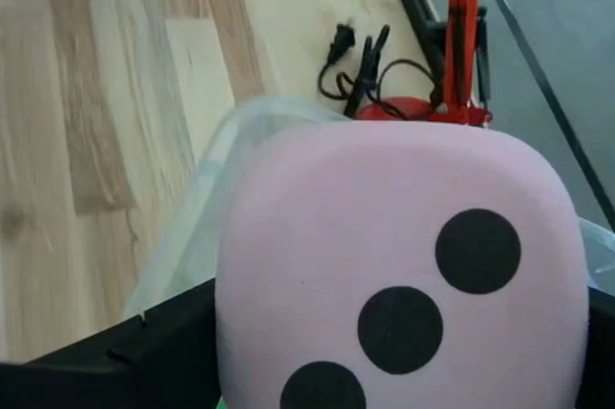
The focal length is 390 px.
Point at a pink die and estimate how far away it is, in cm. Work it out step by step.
Location: (402, 292)
Edge pixels: (218, 276), (586, 276)
Size in the image = 586 − 218 = 368 px
True size ≈ 7.2 cm
Depth = focal length × true size ÷ size in the image = 390 × 7.2 ÷ 368 = 7.6 cm
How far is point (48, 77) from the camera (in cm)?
30.8
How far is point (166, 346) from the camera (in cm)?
6.7
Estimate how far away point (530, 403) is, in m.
0.07
